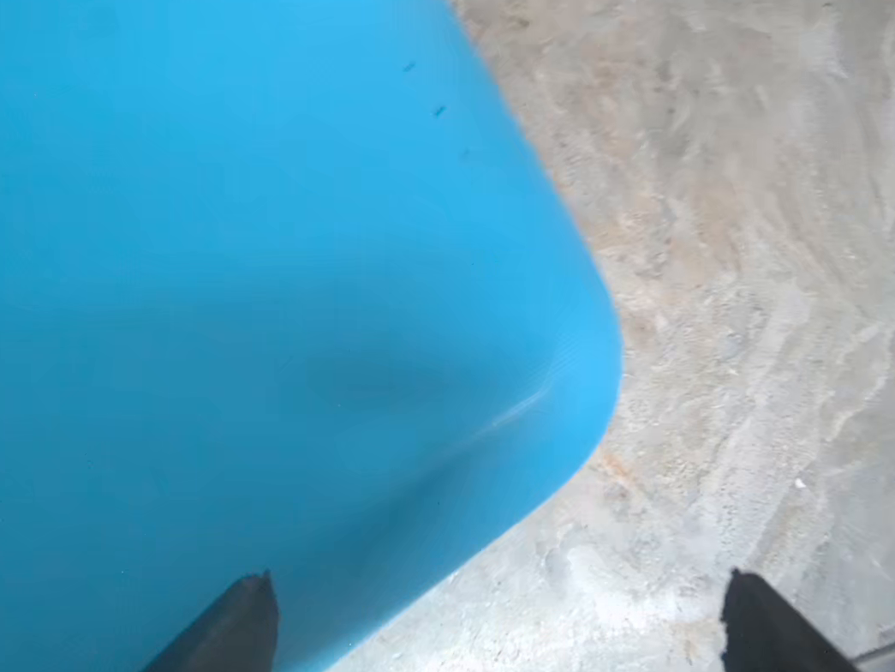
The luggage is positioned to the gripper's left.
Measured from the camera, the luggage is 0.12 metres away.
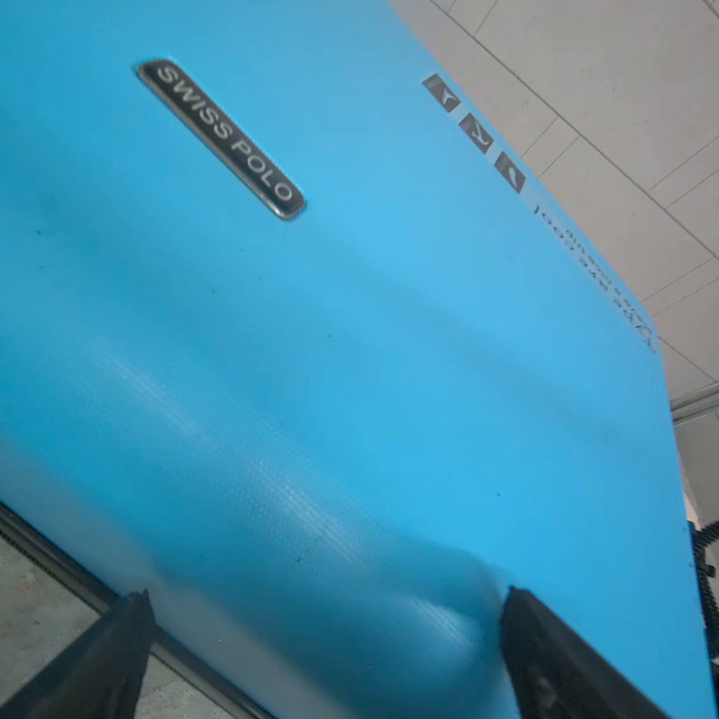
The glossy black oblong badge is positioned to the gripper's left.
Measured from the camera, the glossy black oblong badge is 0.12 metres away.
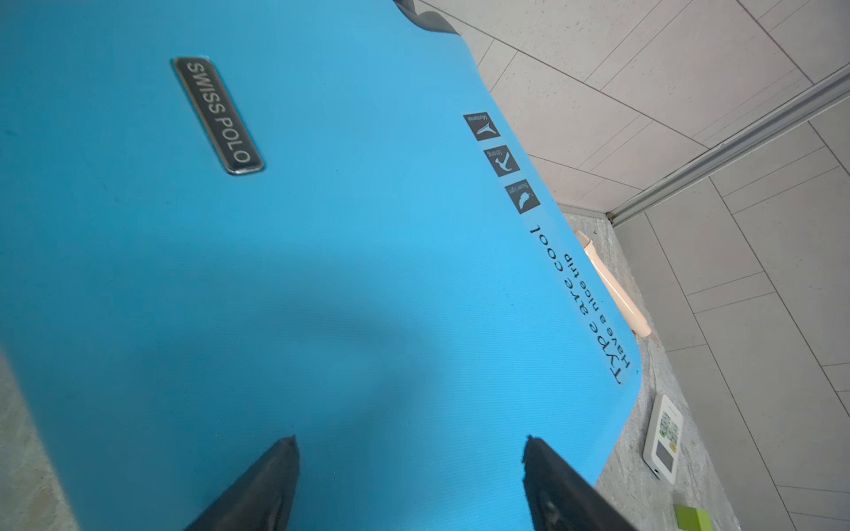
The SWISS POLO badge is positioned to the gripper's left.
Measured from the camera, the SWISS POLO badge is 0.13 metres away.
